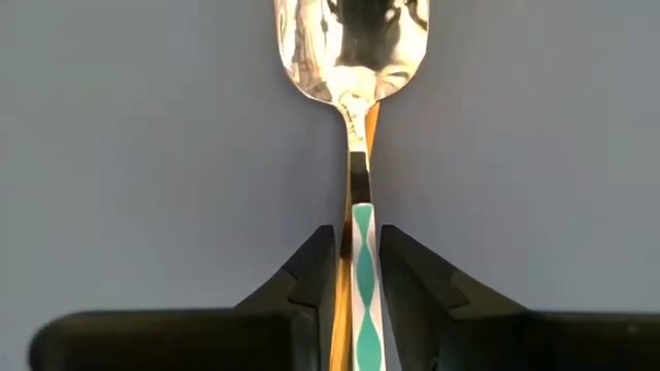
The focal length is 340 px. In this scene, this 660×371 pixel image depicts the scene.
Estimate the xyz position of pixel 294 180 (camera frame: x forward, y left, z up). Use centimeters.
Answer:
(11.6, 1.2, 0.1)

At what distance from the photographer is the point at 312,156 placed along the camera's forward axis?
0.114 m

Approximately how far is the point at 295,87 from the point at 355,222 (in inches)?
1.90

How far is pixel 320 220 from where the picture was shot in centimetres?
11.9

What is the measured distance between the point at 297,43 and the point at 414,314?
7.9cm

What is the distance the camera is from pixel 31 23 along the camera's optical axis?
0.342ft

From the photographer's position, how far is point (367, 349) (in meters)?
0.089

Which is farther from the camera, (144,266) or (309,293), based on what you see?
(144,266)

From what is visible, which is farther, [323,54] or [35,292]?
[35,292]

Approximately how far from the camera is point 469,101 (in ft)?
0.371

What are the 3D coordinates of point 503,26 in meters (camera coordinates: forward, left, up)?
(0.109, -0.057, 0.052)

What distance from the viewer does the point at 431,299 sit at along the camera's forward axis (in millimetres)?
64

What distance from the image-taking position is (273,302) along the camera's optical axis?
0.061 metres

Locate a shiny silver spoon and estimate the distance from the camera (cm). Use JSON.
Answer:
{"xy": [351, 62], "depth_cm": 9.9}

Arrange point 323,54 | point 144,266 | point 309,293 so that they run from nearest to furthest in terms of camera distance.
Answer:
point 309,293, point 323,54, point 144,266

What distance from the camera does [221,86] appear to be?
0.109m

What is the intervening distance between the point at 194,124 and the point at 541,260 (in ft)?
0.439

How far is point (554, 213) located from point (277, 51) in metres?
0.113
